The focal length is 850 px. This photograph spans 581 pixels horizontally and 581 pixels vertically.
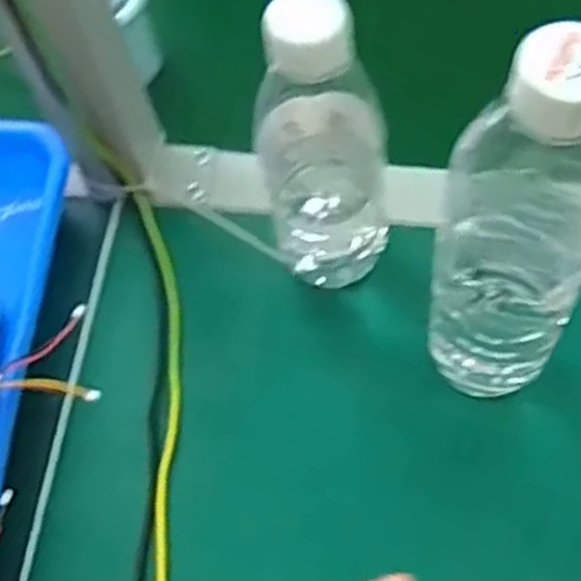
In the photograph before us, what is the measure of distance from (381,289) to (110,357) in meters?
0.152

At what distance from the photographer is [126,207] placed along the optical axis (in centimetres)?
51.0

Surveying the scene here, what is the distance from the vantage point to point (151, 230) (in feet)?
1.644

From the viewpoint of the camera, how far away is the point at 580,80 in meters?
0.249

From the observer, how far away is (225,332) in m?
0.474

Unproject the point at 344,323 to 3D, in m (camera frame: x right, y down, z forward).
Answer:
(0.031, 0.019, 0.470)

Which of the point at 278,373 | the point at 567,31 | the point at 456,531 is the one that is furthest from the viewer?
the point at 278,373

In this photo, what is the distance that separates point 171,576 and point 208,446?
0.216ft

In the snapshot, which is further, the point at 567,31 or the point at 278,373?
the point at 278,373

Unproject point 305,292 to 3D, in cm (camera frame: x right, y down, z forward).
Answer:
(1.0, 0.1, 47.8)

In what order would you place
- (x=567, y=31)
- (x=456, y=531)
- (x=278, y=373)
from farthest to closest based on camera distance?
(x=278, y=373) > (x=456, y=531) > (x=567, y=31)

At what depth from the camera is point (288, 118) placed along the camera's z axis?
42.4cm

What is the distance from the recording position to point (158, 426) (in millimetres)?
445

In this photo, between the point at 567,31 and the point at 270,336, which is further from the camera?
the point at 270,336

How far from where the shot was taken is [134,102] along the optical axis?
0.480 metres

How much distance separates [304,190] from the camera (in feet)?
1.496

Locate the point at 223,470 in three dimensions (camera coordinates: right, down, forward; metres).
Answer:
(-0.033, 0.092, 0.437)

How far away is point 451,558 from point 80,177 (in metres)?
0.297

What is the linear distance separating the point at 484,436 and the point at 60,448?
0.710 ft

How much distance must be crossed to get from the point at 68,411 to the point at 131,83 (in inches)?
6.91

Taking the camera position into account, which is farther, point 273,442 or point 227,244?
point 227,244

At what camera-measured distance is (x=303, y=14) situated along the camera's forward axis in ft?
1.098

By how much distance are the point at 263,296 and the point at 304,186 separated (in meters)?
0.068
